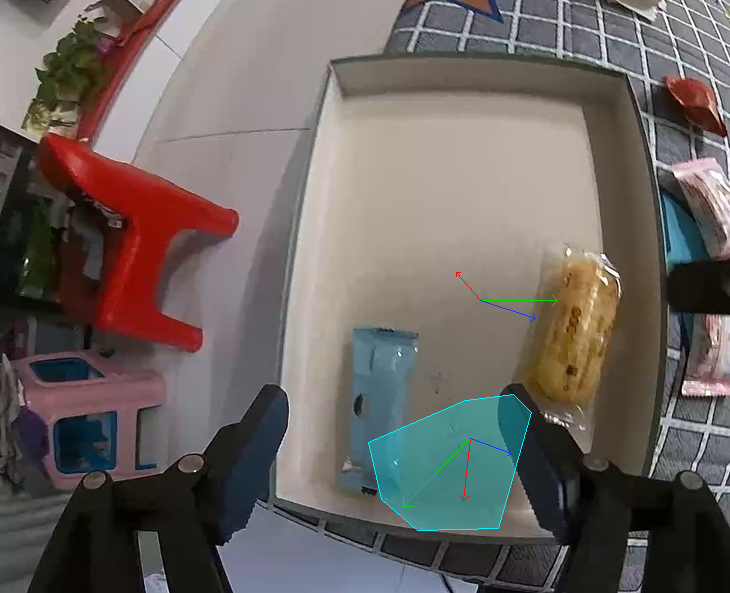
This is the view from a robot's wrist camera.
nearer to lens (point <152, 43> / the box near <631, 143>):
the box near <631, 143>
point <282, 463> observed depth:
186mm
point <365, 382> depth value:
190mm
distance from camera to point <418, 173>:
215mm
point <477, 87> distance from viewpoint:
211mm
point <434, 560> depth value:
175mm
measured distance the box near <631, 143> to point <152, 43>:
1449mm
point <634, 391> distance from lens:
155mm
